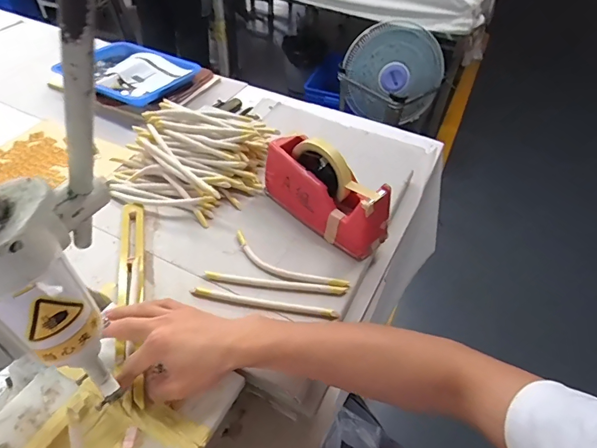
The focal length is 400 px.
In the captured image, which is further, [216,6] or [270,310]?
[216,6]

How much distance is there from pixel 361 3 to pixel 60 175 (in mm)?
1536

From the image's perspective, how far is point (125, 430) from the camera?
0.397 metres

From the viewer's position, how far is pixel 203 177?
23.81 inches

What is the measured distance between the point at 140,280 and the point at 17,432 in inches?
7.62

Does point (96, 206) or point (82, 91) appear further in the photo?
point (96, 206)

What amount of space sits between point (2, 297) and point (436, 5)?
1.727 meters

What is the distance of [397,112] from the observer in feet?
5.073

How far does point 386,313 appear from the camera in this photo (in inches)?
40.82

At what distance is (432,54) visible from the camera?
1.575 meters

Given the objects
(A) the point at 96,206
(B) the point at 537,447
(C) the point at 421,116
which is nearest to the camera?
(B) the point at 537,447

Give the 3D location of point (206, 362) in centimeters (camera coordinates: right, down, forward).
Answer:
(-9.1, 13.7, 39.4)

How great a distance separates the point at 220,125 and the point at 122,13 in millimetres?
1953

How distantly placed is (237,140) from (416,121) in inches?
51.92

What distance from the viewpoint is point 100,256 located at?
0.546m

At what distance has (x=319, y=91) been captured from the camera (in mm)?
1888

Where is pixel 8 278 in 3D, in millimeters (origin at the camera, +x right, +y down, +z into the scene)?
(-170, 32, 233)

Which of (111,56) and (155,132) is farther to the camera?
(111,56)

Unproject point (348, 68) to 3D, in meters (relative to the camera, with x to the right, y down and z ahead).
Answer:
(0.198, -0.618, 1.581)

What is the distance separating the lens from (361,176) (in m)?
0.809

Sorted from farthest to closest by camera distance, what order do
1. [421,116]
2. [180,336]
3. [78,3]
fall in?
1. [421,116]
2. [180,336]
3. [78,3]

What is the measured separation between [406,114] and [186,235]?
1374 mm

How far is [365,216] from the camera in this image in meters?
0.512
